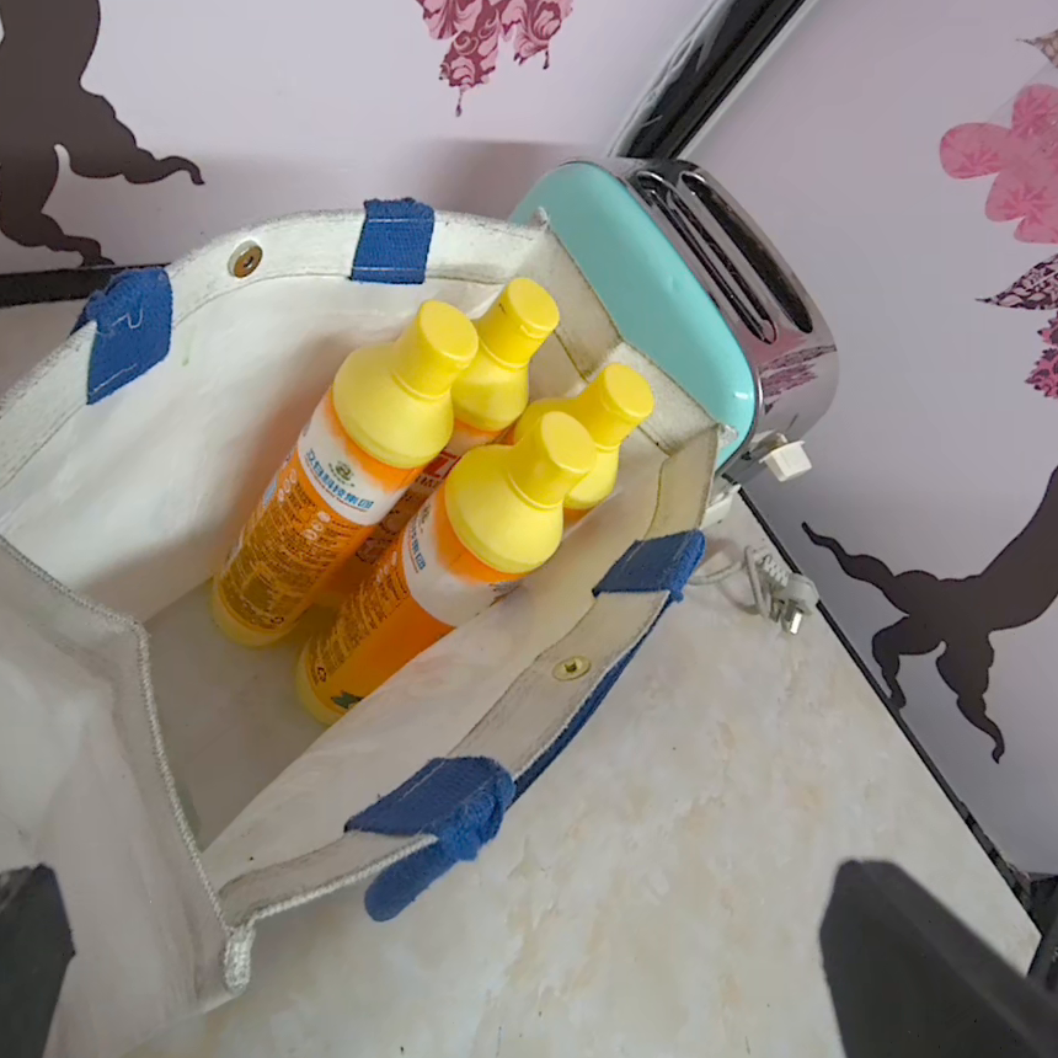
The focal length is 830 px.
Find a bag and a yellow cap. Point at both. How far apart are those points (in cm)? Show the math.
Bag: pixel (89, 739), depth ≈ 21.7 cm
Yellow cap: pixel (490, 391), depth ≈ 37.2 cm
Difference across the image ≈ 15.0 cm
Depth difference = 37.2 - 21.7 = 15.5 cm
Distance = √(difference across the image² + depth difference²) = √(15.0² + 15.5²) = 21.6 cm
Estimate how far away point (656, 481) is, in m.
0.390
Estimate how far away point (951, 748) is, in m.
0.794
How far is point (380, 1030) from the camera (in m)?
0.400
